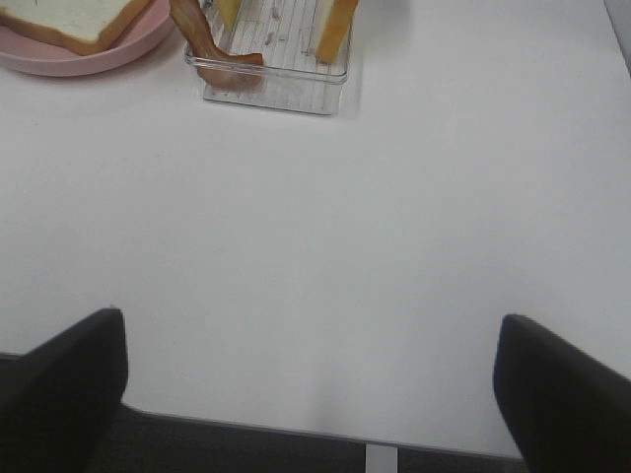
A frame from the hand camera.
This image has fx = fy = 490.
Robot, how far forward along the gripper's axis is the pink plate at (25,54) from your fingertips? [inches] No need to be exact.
The pink plate at (25,54): 14 inches.
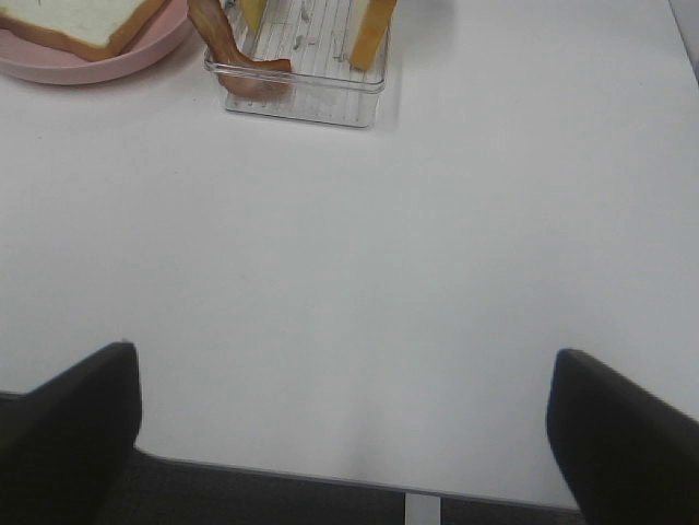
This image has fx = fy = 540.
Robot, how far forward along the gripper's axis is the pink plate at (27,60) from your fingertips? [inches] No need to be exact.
The pink plate at (27,60): 14 inches.
